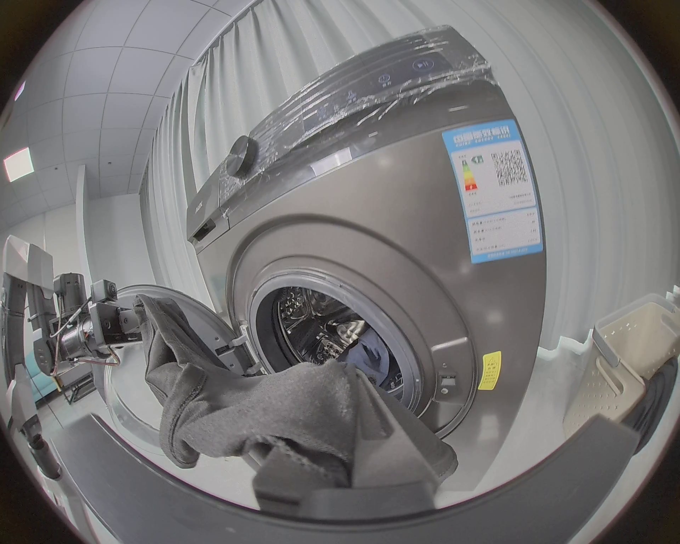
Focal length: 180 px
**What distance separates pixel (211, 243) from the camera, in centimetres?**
32.1 cm.

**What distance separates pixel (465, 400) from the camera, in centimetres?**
17.1 cm.

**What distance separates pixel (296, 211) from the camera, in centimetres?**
20.3 cm.

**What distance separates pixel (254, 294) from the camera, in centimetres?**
29.6 cm.

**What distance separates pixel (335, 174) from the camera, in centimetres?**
16.9 cm.

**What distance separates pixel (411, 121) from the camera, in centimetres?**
12.2 cm.

